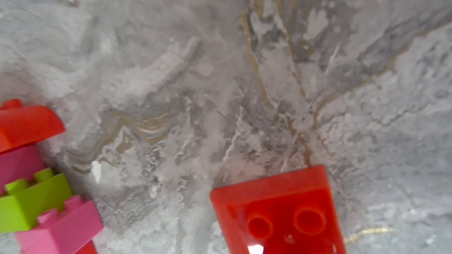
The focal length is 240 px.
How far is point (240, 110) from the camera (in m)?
0.096
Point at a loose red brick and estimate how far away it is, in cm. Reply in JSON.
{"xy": [280, 223], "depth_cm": 8.3}
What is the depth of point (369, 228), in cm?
9.1
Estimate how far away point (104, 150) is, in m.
0.131
